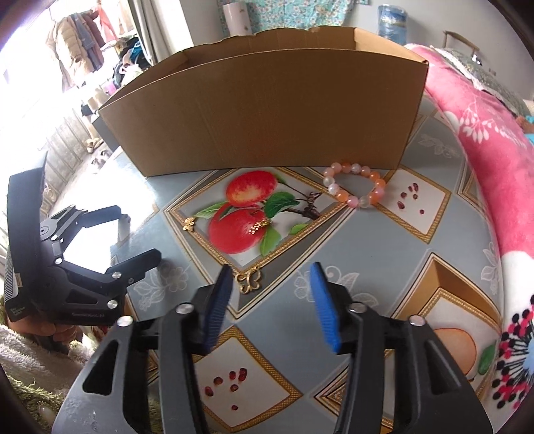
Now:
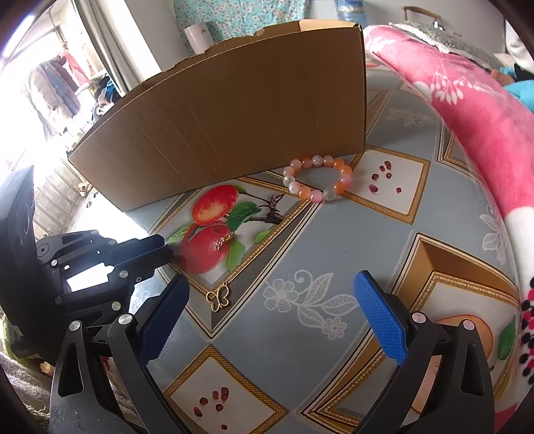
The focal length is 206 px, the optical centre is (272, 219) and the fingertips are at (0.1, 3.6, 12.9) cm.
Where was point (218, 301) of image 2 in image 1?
[248, 283]
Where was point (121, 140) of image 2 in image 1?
[169, 102]
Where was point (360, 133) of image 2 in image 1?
[398, 153]
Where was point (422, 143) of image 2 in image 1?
[447, 173]
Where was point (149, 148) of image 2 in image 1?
[199, 117]
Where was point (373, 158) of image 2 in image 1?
[404, 178]
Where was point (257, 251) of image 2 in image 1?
[292, 241]
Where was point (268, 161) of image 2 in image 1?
[310, 158]
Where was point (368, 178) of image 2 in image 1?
[397, 194]
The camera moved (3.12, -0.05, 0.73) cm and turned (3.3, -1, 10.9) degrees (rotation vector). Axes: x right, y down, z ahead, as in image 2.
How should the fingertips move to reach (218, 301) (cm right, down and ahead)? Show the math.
In image 1: (248, 283)
Lens distortion: too large to triangulate
Depth by eye ≈ 12.7 cm
Right of the camera ≈ -3.7 cm
Down from the camera ≈ 5.4 cm
From the fingertips = (right, down, depth) − fingertips = (-3.7, 5.4, 12.7) − (0.1, 3.6, 12.9) = (-3.8, 1.8, -0.2) cm
Is that point where the fingertips would close? maybe
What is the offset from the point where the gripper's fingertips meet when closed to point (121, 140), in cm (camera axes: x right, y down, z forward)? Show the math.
In image 1: (169, 102)
Lens distortion: too large to triangulate
Depth by eye ≈ 12.9 cm
Right of the camera ≈ -12.7 cm
Down from the camera ≈ -6.7 cm
From the fingertips = (right, down, depth) − fingertips = (-12.7, -6.7, 12.9) − (0.1, 3.6, 12.9) = (-12.8, -10.3, 0.0) cm
Is that point where the fingertips would close? no
